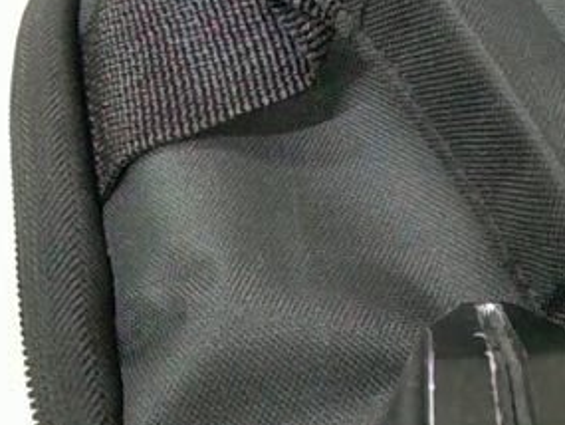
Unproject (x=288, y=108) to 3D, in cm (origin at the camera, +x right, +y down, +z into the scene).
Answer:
(0.1, -1.6, 12.3)

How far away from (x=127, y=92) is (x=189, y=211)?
0.03m

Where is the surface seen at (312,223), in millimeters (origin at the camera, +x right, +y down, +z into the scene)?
(4, 2, 114)

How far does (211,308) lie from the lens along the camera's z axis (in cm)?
10.7

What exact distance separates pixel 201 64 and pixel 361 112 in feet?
0.09

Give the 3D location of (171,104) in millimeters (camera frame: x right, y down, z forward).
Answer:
(-17, -17, 127)

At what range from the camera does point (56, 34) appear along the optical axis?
0.482 feet

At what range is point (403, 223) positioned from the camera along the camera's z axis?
0.11 metres

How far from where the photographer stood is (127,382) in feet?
0.36

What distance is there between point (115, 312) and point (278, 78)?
1.67 inches

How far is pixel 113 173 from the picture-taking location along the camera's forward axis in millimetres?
129

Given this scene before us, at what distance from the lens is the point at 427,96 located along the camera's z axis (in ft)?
0.37

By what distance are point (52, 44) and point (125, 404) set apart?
69 millimetres

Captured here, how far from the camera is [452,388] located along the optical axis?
0.225 ft

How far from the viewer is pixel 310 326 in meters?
0.10

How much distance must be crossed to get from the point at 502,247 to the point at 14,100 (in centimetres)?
8.8

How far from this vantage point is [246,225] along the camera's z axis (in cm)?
11.5

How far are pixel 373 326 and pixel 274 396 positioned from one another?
16mm
